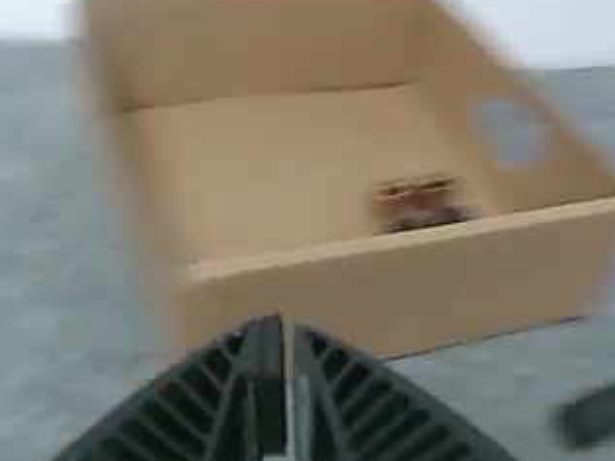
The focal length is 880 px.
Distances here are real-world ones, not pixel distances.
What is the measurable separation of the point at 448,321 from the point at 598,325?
8.0 centimetres

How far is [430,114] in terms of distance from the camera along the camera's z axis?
1.557 ft

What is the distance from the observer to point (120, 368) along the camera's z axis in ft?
1.06

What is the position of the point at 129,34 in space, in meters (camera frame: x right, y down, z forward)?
(-0.085, -0.094, 0.421)

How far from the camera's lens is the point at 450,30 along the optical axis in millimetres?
464

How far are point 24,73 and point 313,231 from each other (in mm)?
177

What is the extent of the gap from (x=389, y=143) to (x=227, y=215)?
0.344 ft

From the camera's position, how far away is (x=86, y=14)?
398 millimetres

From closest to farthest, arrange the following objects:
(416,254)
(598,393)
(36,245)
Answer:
(416,254) → (598,393) → (36,245)

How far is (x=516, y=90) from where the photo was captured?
424mm

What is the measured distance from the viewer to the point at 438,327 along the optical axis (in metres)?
0.34

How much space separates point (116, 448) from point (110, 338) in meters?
0.24

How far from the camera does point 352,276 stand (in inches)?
11.59

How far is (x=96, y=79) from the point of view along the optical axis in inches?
14.44

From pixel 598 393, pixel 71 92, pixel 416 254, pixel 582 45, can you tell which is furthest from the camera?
pixel 582 45

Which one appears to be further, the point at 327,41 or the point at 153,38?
the point at 327,41

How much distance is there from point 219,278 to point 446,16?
0.821 ft

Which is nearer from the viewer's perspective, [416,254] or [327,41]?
[416,254]

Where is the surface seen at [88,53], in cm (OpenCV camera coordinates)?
(-9.3, -7.6, 37.8)

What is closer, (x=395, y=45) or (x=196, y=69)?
(x=196, y=69)

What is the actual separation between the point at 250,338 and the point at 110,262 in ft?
0.82

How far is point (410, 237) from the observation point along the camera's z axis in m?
0.30

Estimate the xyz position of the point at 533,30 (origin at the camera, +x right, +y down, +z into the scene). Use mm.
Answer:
(141, -125, 539)
